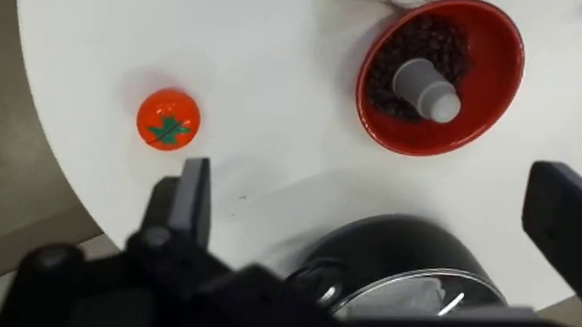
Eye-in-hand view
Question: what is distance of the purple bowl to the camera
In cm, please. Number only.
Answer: not found

